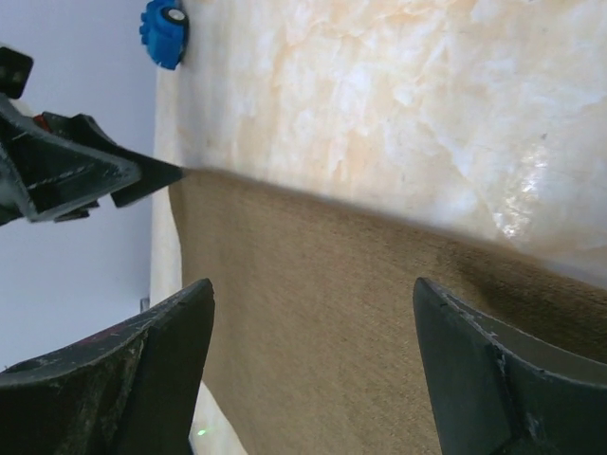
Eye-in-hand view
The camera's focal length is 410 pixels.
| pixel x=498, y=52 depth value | 13.9 centimetres. |
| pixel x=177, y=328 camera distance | 11.0 centimetres. |
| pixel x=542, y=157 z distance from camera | 12.8 centimetres. |
